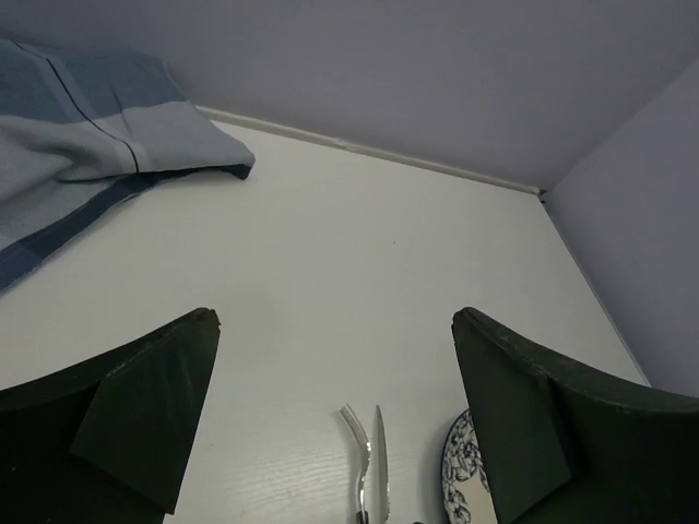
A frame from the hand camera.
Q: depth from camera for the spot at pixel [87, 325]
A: 0.385m
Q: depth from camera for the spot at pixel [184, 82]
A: 0.603m
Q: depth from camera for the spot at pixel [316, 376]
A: 0.459m
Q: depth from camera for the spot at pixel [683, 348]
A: 0.745m
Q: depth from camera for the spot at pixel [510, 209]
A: 0.859m
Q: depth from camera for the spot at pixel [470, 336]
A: 0.133m
